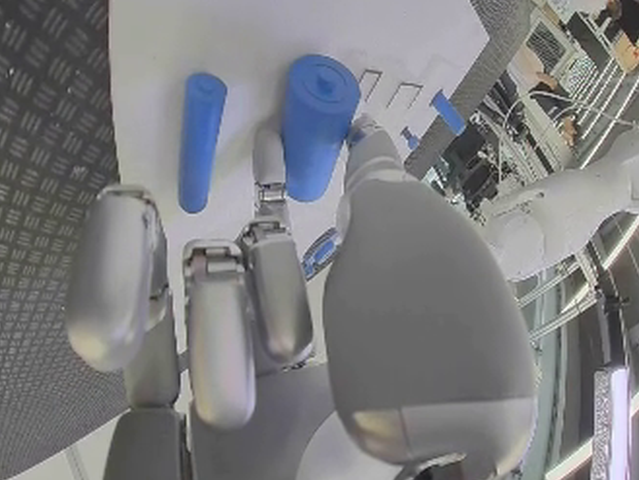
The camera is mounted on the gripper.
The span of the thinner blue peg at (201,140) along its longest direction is 4.8 cm.
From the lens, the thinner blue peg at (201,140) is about 8.4 cm away.
